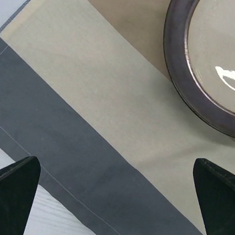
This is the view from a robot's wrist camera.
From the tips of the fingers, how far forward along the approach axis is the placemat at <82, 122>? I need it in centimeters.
13.6 centimeters
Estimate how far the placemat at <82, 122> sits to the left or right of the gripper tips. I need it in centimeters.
left by 4.9 centimeters
